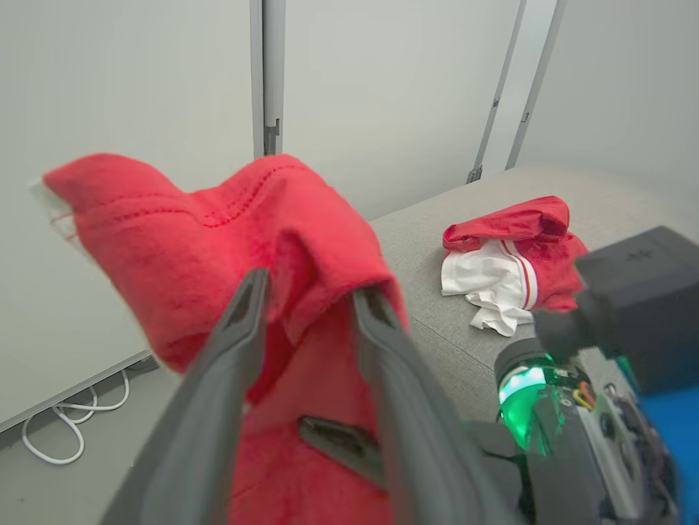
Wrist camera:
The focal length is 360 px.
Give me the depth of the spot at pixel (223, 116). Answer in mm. 618 mm.
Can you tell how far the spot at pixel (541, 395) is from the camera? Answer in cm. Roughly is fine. 16 cm.
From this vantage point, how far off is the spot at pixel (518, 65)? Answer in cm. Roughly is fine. 127 cm.
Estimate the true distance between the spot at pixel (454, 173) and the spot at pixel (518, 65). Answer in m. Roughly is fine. 0.43 m.
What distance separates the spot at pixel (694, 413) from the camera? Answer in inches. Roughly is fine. 3 in.
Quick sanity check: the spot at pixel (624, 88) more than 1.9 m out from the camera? No.
